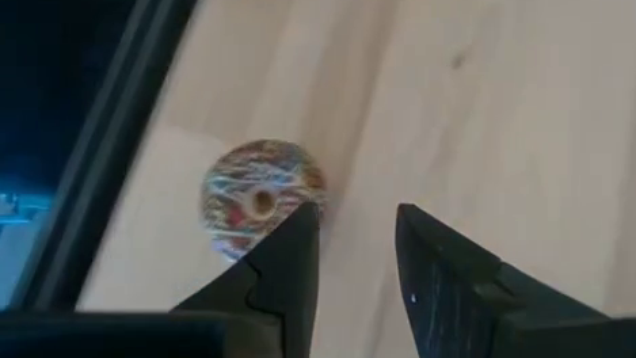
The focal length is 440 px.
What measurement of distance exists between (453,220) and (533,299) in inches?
3.70

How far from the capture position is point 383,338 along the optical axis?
152 millimetres

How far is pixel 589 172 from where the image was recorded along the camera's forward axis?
15.0cm

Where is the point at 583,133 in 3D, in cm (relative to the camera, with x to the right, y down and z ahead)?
(9.4, -1.6, 15.3)

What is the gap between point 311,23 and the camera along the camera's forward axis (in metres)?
0.186

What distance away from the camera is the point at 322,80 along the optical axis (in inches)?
7.05

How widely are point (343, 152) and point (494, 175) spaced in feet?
0.182

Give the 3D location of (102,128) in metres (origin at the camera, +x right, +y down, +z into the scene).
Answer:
(-0.093, -0.022, 0.188)

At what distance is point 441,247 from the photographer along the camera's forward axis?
0.081m

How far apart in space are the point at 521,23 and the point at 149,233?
6.68 inches

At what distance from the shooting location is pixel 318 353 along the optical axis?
0.156 m

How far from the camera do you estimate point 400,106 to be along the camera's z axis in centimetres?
17.0

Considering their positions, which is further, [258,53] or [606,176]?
[258,53]

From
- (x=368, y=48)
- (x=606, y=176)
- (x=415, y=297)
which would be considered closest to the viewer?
(x=415, y=297)

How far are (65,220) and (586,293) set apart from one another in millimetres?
196

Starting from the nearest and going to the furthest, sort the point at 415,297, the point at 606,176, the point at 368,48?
the point at 415,297, the point at 606,176, the point at 368,48

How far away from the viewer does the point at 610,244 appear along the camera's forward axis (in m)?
0.144

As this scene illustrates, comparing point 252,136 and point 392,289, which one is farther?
point 252,136

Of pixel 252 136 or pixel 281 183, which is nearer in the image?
pixel 281 183

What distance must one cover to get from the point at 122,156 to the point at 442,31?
143 millimetres

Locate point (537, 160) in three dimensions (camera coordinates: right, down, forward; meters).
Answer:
(0.078, -0.007, 0.155)

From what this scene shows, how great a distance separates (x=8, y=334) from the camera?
0.034 m
